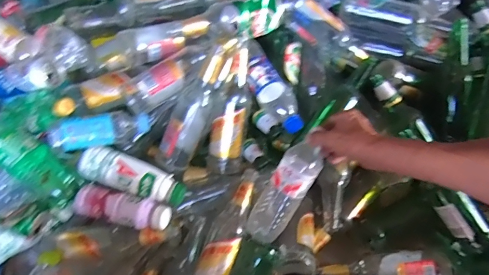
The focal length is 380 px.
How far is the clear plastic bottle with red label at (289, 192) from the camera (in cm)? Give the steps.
Edge pixels: (313, 145), (255, 240)
True span ≈ 20.0 cm
Apparent span = sqrt((313 - 255)^2 + (240 - 145)^2) = 111 px
Depth = focal length * true span / apparent span = 380 * 20.0 / 111 = 68.5 cm
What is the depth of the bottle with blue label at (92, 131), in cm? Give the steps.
Edge pixels: (46, 137), (151, 123)
True span ≈ 19.9 cm
Apparent span = sqrt((151 - 46)^2 + (137 - 123)^2) = 106 px
Depth = focal length * true span / apparent span = 380 * 19.9 / 106 = 71.3 cm
